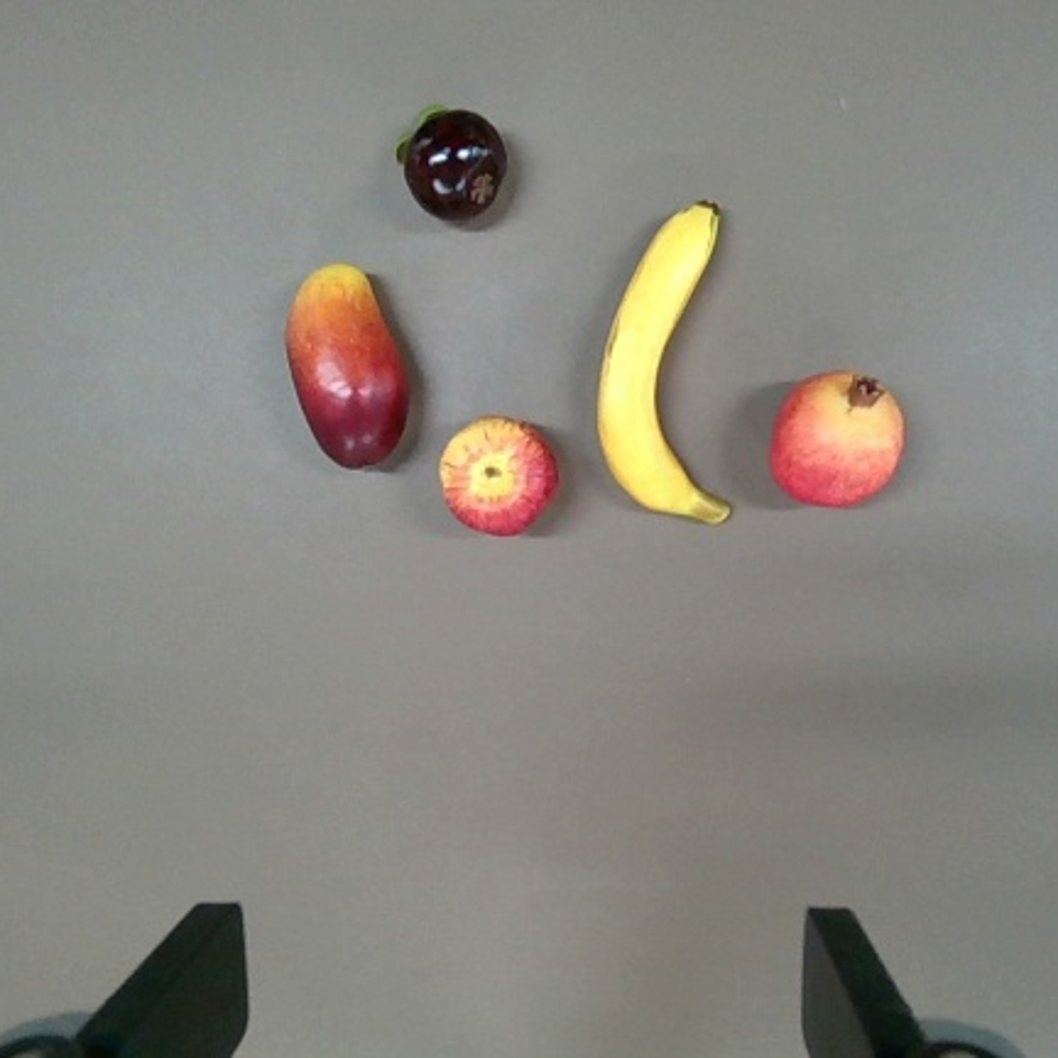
Tell me the width of the dark round fruit near (454, 157) in the real world.
=> 5.7 centimeters or so.
how far between the apple near (838, 429) and the banana near (642, 464)
=> Around 11.7 centimeters.
will need to grip the apple near (838, 429), how wide is it
=> I'd say 7.4 centimeters.
At what distance from the camera does the apple near (838, 429) appear?
=> Approximately 53.0 centimeters.
